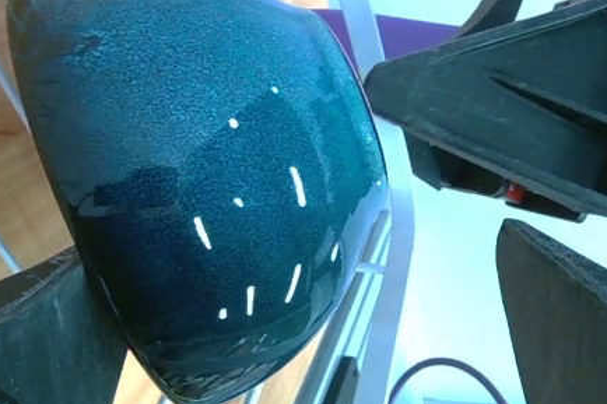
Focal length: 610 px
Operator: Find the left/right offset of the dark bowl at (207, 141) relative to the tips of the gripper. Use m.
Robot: That's 0.021 m left.
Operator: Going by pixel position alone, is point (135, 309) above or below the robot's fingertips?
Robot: In the image, point (135, 309) is below the robot's fingertips.
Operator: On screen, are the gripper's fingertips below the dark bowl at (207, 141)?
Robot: Yes.
